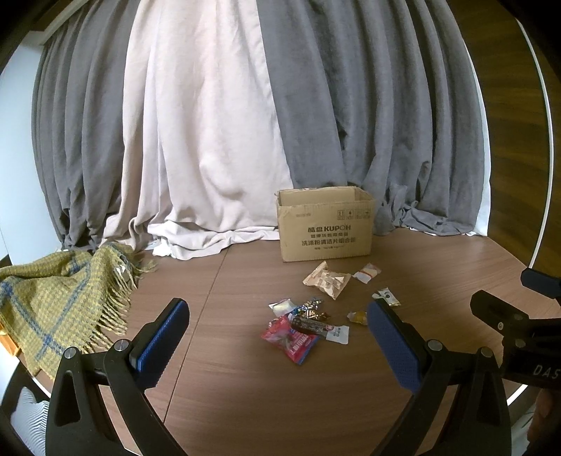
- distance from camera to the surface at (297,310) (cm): 37.0
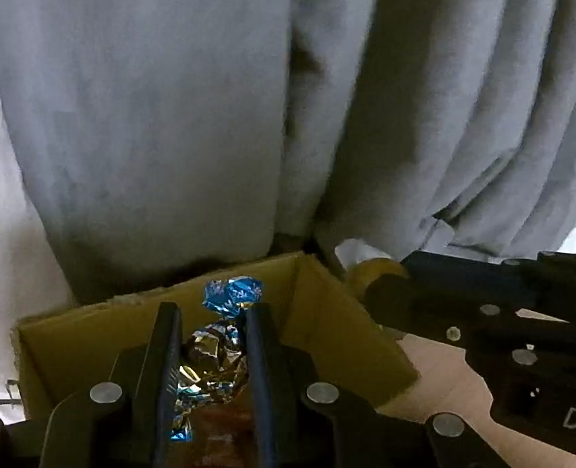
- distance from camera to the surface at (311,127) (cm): 25.1
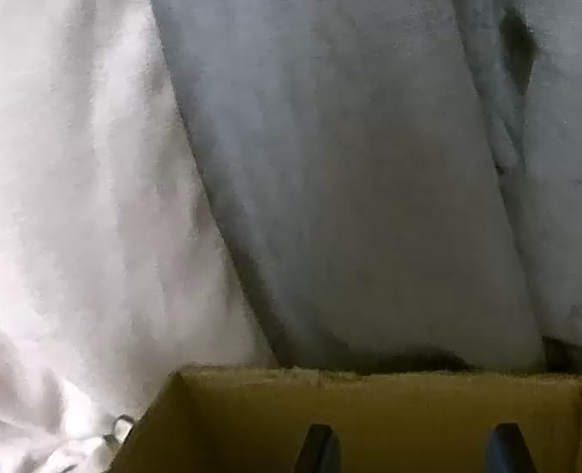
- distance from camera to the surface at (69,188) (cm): 24.5
